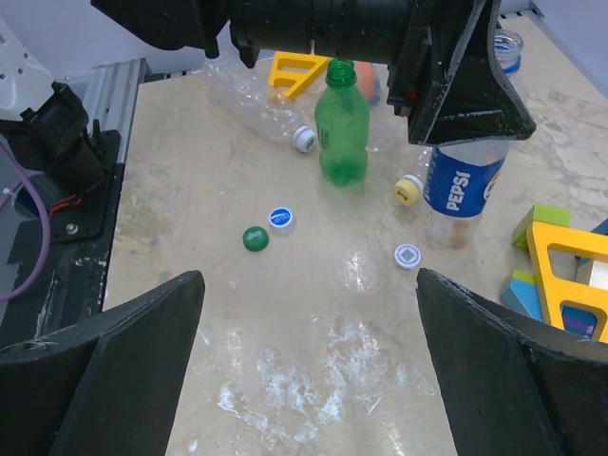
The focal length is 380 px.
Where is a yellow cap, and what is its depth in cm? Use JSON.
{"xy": [408, 190], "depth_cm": 41.6}
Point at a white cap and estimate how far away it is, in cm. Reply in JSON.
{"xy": [408, 255], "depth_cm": 40.9}
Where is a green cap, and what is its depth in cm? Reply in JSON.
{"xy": [255, 238], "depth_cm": 43.6}
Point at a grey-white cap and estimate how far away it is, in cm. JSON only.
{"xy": [304, 140], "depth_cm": 49.9}
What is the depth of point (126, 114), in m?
0.603
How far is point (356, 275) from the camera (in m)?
0.414
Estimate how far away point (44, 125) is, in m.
0.400
